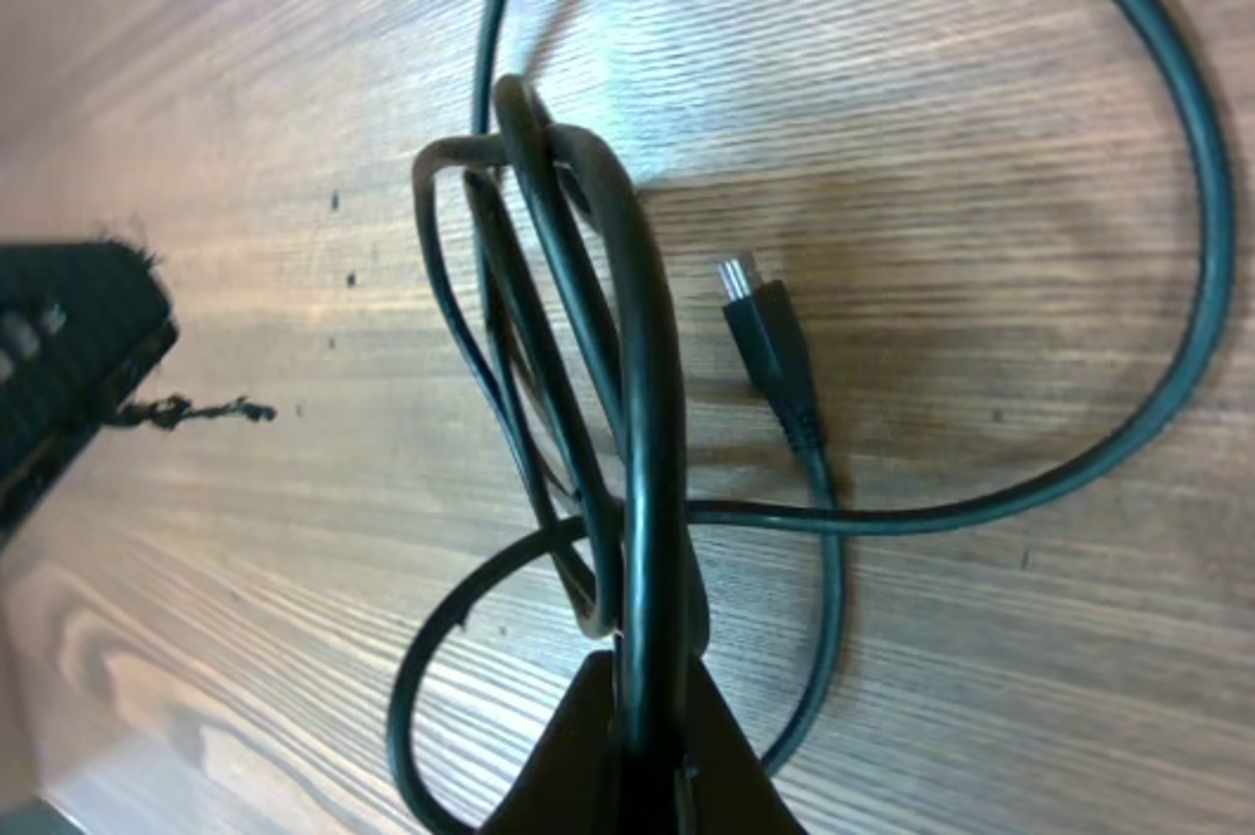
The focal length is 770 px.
> The black plug seen at (757, 311) — how wide is it in reality?
Options: 33 mm | 16 mm
16 mm
> How big is the black plug seen at (757, 311) along its longest side?
Options: 53 mm | 25 mm | 37 mm | 17 mm
53 mm
> Range to the black plug seen at (757, 311)?
Options: 189 mm | 324 mm
189 mm
